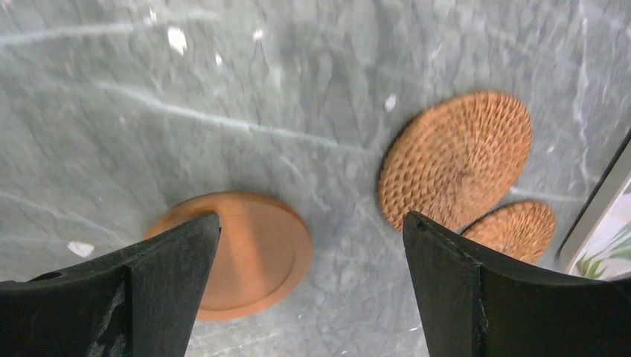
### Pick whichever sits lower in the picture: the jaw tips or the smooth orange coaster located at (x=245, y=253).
The smooth orange coaster located at (x=245, y=253)

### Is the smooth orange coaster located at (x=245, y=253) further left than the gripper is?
Yep

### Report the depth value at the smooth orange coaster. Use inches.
6.4 inches

